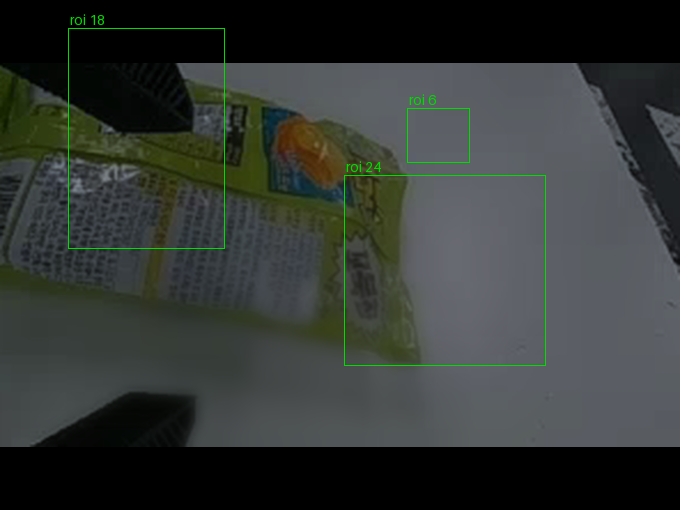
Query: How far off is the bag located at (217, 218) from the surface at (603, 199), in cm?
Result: 38.3
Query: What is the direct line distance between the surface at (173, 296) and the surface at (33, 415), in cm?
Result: 7.6
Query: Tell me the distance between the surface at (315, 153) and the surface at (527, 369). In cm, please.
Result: 19.4
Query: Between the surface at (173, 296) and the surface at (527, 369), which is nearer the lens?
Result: surface at (173, 296)
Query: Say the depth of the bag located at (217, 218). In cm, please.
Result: 23.9
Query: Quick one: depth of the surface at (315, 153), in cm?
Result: 27.9
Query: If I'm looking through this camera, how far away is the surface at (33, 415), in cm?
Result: 22.0
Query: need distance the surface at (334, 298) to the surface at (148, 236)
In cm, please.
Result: 9.0
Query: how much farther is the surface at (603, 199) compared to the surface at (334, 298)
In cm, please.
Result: 21.1
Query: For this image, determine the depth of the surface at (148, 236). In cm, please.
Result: 22.8
